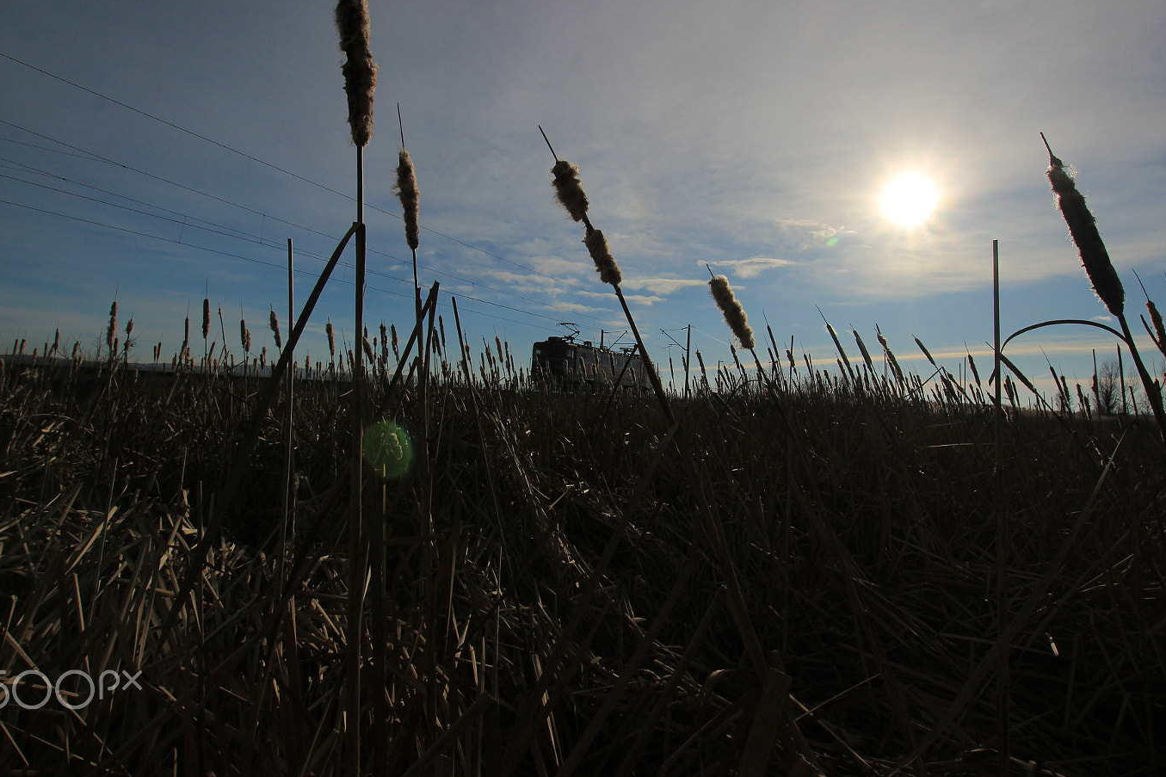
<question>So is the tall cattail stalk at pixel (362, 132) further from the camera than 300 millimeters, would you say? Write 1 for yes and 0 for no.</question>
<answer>1</answer>
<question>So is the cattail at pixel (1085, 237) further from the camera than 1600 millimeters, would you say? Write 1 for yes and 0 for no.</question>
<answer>0</answer>
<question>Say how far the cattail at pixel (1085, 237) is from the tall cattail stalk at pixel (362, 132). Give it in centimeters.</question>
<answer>89.0 centimeters</answer>
